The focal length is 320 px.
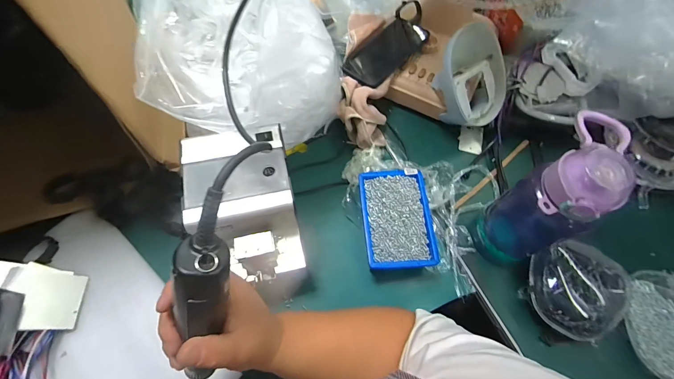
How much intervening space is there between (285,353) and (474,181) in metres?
0.421

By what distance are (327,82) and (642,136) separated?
1.833 ft

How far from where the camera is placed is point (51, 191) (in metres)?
0.479

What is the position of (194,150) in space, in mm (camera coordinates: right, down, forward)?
(-176, -47, 391)

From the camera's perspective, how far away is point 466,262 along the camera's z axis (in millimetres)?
484

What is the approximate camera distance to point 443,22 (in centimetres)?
59.6

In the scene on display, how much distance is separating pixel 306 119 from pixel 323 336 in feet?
0.868

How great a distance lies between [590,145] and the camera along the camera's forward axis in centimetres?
33.3

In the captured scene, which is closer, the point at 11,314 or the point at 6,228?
the point at 11,314

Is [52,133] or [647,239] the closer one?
[647,239]

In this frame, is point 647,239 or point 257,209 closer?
point 257,209

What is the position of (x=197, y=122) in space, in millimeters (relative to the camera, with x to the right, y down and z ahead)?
(-160, -77, 365)

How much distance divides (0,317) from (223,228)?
286mm

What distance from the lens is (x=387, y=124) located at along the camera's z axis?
0.591 meters

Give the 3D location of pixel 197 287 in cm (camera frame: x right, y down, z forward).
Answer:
(-9.4, 6.6, 21.3)

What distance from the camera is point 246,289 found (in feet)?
0.934

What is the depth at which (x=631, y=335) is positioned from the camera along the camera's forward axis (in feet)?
1.400

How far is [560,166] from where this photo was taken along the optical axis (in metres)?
0.331

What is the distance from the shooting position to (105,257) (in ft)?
1.541

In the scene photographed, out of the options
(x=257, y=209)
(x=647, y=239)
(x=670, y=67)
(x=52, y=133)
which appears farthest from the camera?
(x=52, y=133)

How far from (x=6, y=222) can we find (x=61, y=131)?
0.188 meters

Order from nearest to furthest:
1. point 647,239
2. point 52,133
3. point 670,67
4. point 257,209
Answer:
1. point 257,209
2. point 670,67
3. point 647,239
4. point 52,133

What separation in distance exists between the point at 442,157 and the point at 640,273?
0.329 m
